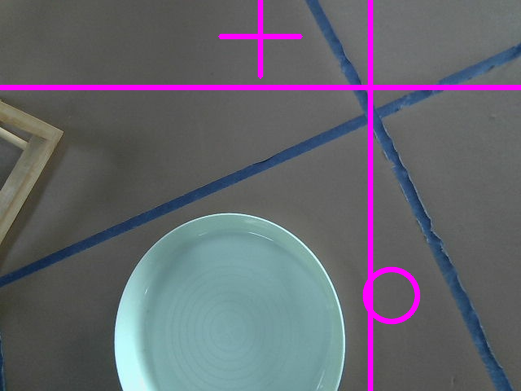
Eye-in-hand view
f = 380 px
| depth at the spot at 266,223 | 0.317 m. |
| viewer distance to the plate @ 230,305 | 0.318 m. |
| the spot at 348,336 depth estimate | 0.289 m. |
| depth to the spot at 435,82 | 0.307 m. |
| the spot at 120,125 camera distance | 0.378 m. |
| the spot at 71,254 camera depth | 0.363 m. |
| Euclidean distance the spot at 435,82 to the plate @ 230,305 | 0.250 m. |
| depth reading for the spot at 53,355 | 0.351 m. |
